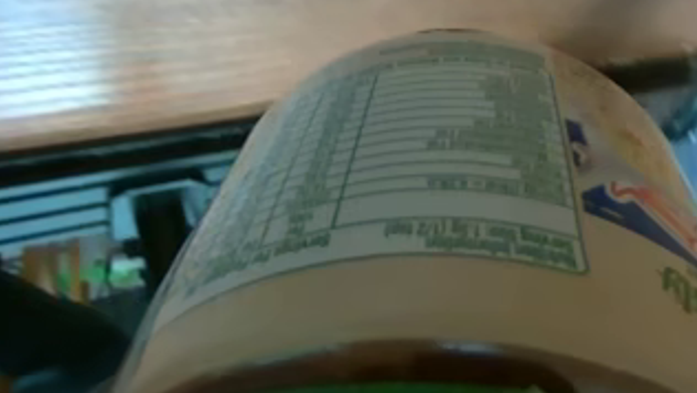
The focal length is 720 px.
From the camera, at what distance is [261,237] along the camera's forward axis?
83 mm

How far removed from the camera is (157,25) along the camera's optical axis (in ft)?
0.94

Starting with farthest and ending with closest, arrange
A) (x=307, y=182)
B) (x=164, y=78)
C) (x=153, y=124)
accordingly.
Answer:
(x=153, y=124) → (x=164, y=78) → (x=307, y=182)

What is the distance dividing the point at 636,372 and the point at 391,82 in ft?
0.17

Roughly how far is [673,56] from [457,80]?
43.6 centimetres

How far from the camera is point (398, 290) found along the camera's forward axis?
70 millimetres

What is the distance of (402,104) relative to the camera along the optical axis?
94 mm

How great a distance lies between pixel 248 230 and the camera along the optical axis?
0.284ft

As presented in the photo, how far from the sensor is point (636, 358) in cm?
6.5

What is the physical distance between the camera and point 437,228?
0.08m

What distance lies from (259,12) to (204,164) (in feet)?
0.29

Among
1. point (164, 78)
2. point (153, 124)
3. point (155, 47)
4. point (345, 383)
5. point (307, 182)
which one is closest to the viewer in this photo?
point (345, 383)

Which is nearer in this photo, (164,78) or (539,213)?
(539,213)

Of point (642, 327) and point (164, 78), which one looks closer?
point (642, 327)

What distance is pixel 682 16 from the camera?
423 millimetres

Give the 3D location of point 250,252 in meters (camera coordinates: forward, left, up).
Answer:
(0.082, 0.011, -0.006)

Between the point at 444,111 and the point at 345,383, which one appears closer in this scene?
the point at 345,383

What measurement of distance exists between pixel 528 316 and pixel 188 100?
0.963 feet

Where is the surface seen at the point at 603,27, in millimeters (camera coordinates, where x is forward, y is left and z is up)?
(402, -150, 99)

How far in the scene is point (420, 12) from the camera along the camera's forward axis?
1.093 feet

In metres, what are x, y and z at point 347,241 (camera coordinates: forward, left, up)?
(0.076, 0.000, -0.005)

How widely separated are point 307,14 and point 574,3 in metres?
0.15
